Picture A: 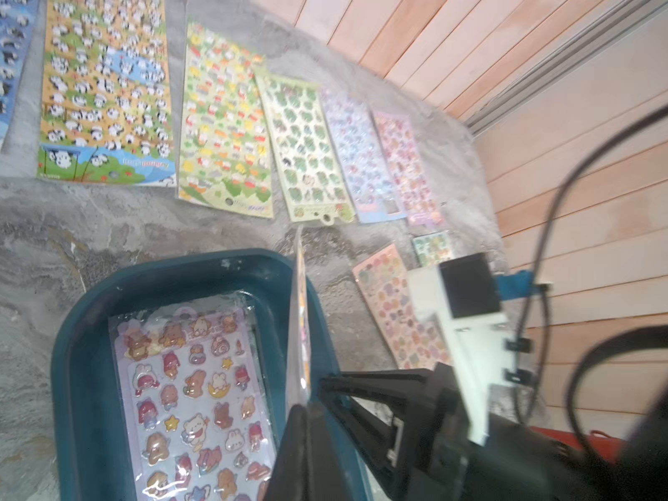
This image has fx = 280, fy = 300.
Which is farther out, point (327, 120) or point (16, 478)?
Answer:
Point (327, 120).
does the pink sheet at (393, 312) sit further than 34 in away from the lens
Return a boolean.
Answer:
False
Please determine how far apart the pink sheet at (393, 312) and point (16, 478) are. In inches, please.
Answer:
13.4 in.
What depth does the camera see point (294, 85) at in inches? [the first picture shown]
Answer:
14.6 in.
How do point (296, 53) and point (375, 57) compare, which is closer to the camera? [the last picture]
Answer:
Point (296, 53).
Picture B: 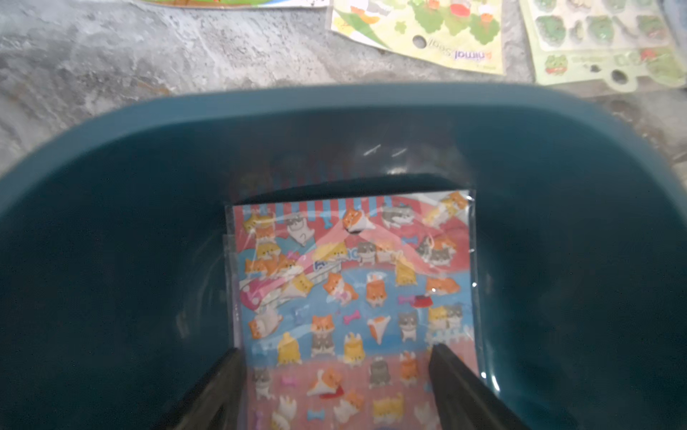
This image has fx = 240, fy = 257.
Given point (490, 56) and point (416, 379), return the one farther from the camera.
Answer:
Point (490, 56).
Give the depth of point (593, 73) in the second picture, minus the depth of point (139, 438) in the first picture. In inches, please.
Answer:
-1.6 in.
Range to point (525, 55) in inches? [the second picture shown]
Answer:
5.2 in.
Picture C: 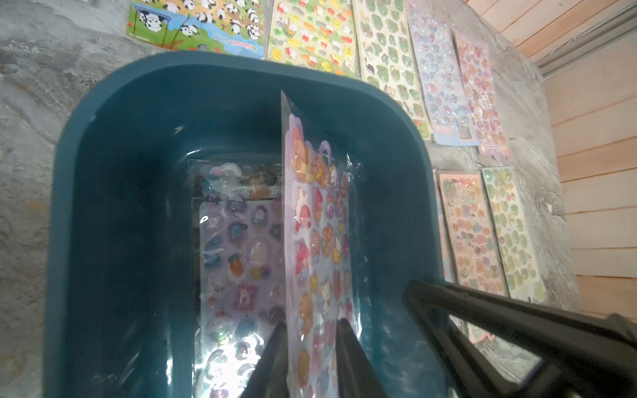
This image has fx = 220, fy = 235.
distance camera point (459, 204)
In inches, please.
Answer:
11.2 in.
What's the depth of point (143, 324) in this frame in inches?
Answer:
4.5 in.
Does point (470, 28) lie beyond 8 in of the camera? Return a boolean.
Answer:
True
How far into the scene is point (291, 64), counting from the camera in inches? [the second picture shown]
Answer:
4.6 in.
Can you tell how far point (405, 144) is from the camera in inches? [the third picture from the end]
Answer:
19.1 in.
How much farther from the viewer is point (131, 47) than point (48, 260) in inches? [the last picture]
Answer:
3.3 in.
